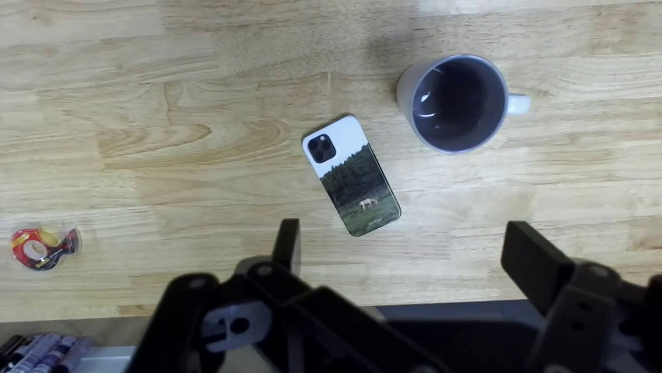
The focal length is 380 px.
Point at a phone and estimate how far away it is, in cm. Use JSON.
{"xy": [355, 176], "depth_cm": 47.1}
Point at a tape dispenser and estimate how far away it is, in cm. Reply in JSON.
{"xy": [43, 249], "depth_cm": 51.1}
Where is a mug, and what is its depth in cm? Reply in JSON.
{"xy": [457, 103], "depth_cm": 42.9}
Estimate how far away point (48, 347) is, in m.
1.36
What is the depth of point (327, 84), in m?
0.44
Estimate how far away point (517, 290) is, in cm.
53.6
